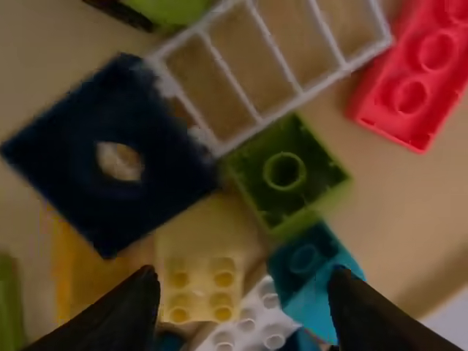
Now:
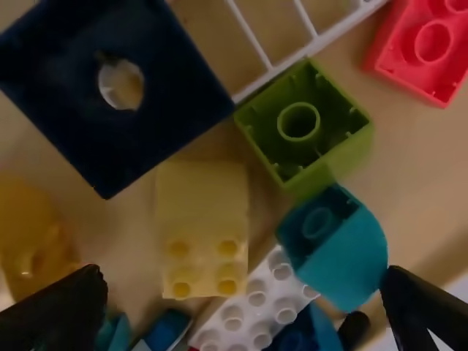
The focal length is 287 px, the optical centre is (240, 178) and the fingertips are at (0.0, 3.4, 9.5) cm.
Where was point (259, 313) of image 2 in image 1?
[249, 338]
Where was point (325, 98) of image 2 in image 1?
[309, 148]
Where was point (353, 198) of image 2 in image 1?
[336, 240]
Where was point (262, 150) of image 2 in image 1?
[251, 196]
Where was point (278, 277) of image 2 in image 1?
[268, 306]
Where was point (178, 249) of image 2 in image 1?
[178, 279]
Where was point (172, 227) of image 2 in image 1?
[172, 259]
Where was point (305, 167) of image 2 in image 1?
[289, 216]
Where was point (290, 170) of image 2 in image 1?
[277, 214]
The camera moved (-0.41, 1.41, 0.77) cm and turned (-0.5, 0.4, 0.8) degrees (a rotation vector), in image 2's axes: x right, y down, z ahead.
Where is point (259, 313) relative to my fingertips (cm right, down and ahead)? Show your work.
Match in image 1: (249, 338)
Lens distortion: small
With the camera's turn undone = (249, 338) rotated by (0.5, -0.4, -0.8) degrees = (249, 335)
Parallax in y = 335 - 313 = 22 px
Pixels from centre = 335 - 178 = 157 px
Depth = (focal length × move down - pixels from centre × move ahead) / parallax = (287 × 1.41 - 157 × 0.77) / 22 = (404.67 - 120.89) / 22 = 283.78 / 22 = 12.9 cm
Right of the camera = (x - centre x) × depth / focal length = (259 - 240) × 12.9 / 287 = 0.9 cm
Down from the camera = (y - centre y) × depth / focal length = (313 - 178) × 12.9 / 287 = 6.1 cm
Offset = (right, down, depth) - fingertips = (0.9, 6.1, 12.9) - (0.0, 3.4, 9.5) = (0.9, 2.7, 3.4) cm
If I closed now, would that point be between the fingertips? no
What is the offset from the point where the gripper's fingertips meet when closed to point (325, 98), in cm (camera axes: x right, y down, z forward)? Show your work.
Match in image 1: (309, 148)
Lens distortion: small
With the camera's turn undone = (309, 148) rotated by (0.5, -0.4, -0.8) degrees = (307, 145)
Parallax in y = 145 - 98 = 47 px
Pixels from centre = 145 - 178 = -33 px
Depth = (focal length × move down - pixels from centre × move ahead) / parallax = (287 × 1.41 - (-33) × 0.77) / 47 = (404.67 - (-25.41)) / 47 = 430.08 / 47 = 9.2 cm
Right of the camera = (x - centre x) × depth / focal length = (325 - 240) × 9.2 / 287 = 2.7 cm
Down from the camera = (y - centre y) × depth / focal length = (98 - 178) × 9.2 / 287 = -2.6 cm
Offset = (right, down, depth) - fingertips = (2.7, -2.6, 9.2) - (0.0, 3.4, 9.5) = (2.7, -6.0, -0.3) cm
If I closed now, would that point be between the fingertips? no
